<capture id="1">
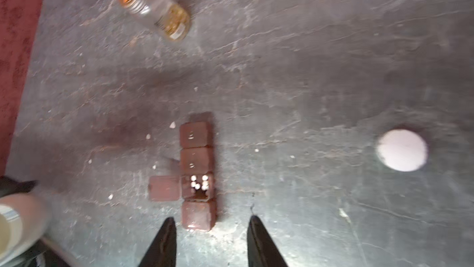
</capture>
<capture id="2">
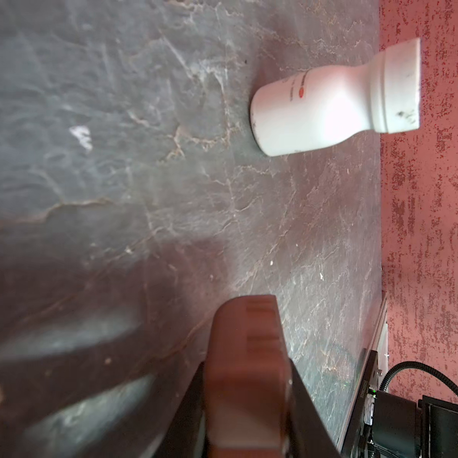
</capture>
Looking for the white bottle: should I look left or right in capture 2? right
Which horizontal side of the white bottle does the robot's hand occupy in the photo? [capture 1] right
